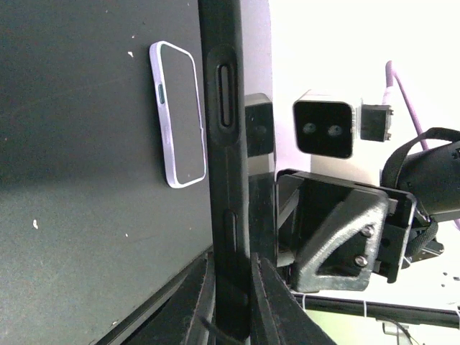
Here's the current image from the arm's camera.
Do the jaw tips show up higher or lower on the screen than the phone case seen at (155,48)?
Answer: lower
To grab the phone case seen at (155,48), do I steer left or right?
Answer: left
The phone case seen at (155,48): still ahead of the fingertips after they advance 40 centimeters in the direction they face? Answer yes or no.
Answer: no
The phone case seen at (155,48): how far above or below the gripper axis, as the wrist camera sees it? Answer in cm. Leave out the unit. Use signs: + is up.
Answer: 6.4
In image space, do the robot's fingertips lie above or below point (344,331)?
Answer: above
